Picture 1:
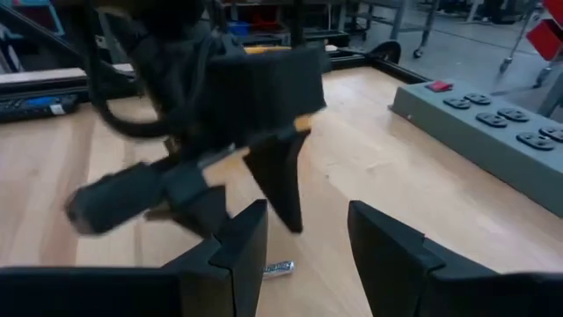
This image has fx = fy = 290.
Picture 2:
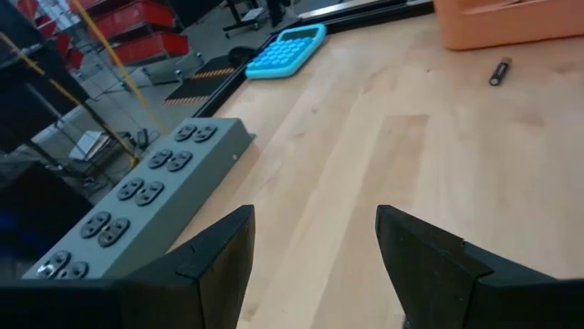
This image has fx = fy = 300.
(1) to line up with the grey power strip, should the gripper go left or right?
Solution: left
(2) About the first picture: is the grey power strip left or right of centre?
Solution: right
